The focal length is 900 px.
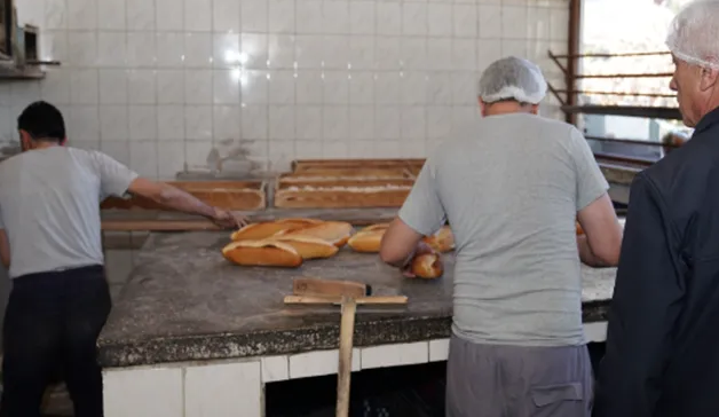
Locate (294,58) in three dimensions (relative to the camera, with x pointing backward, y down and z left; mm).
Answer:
(-5676, -936, 403)

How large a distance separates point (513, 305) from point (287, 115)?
3.60 meters

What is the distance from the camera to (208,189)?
4.32m

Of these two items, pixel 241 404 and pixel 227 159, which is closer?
pixel 241 404

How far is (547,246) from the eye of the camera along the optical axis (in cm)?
233

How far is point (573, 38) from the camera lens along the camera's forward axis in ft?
19.5

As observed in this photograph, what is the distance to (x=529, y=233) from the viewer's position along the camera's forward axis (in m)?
2.32

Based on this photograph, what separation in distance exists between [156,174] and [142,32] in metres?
0.85

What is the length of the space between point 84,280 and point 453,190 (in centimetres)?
164

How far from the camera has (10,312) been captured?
131 inches

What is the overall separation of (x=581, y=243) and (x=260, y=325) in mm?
995

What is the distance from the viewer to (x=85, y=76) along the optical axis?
5.46 m

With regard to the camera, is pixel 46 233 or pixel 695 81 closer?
pixel 695 81

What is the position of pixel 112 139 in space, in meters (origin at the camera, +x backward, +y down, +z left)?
(-5.54, -0.42, 1.49)

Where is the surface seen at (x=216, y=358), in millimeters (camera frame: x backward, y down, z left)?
(-2176, 359, 341)

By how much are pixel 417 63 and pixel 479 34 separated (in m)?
0.46

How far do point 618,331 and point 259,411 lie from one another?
93 cm

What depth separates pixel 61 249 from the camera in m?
3.34

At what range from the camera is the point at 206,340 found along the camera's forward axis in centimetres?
215

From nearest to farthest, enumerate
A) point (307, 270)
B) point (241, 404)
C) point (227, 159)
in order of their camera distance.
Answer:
point (241, 404) < point (307, 270) < point (227, 159)

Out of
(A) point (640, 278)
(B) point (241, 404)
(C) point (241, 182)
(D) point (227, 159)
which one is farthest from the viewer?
(D) point (227, 159)

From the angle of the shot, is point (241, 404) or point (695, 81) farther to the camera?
point (241, 404)

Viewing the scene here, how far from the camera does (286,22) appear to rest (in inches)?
222
